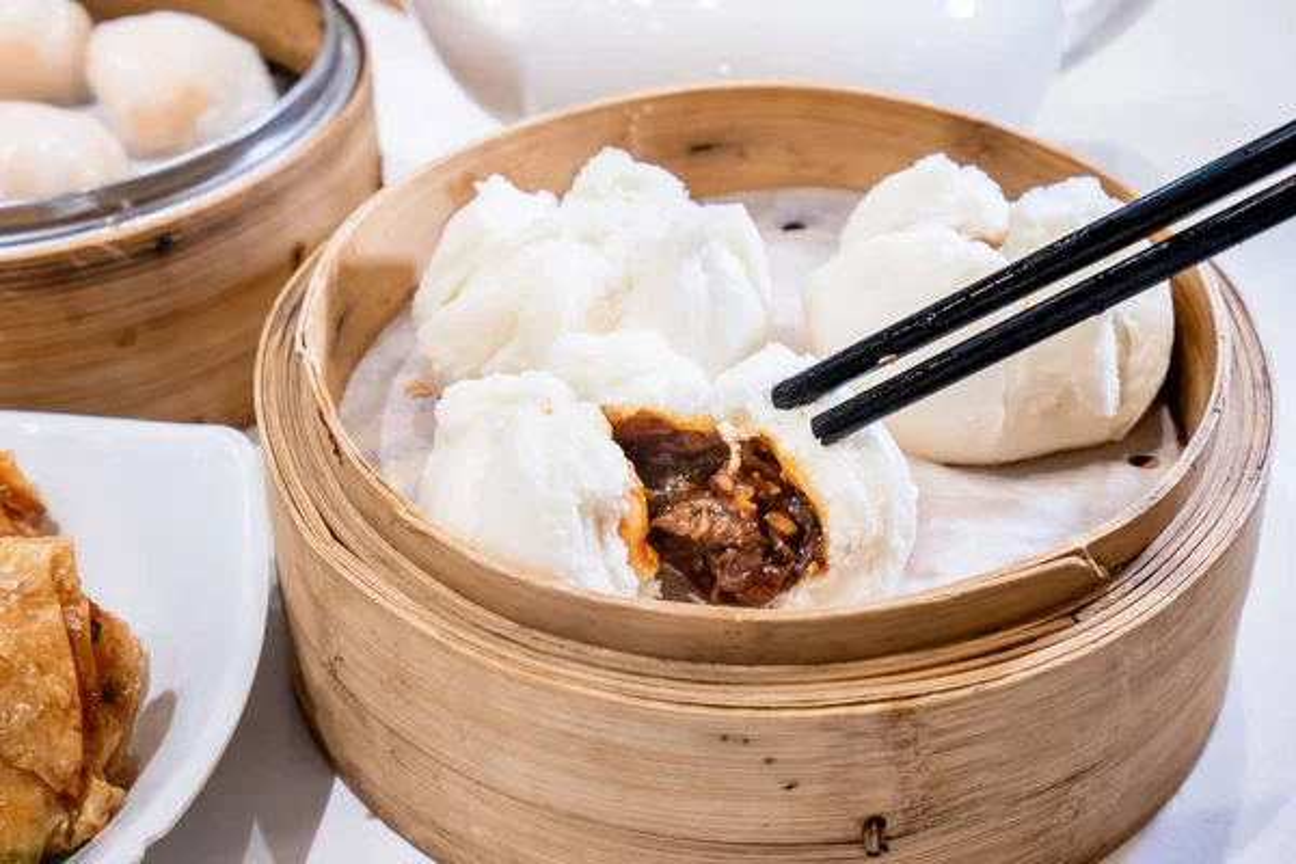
Estimate the camera's range to the bamboo steamer rim seen at (785, 683).
=> 28.9 centimetres.
How big is the bamboo steamer rim seen at (785, 683) along its longest side?
=> 13.0 centimetres.
Between the white steamed bun seen at (1016, 387) and the shrimp dumpling seen at (176, 81), which is nearer the lens?
=> The white steamed bun.
Compute the depth of the bamboo steamer base seen at (750, 690) in camera coordinates.
=> 28.8 centimetres.
Teleop here, how wide is the white steamed bun seen at (1016, 387) so I can set the jaws?
=> 6.2 centimetres.
The shrimp dumpling seen at (176, 81) — how wide is it in reality?
=> 4.3 centimetres.
Depth estimate for the steamed bun seen at (737, 417), please.
=> 32.3 centimetres.
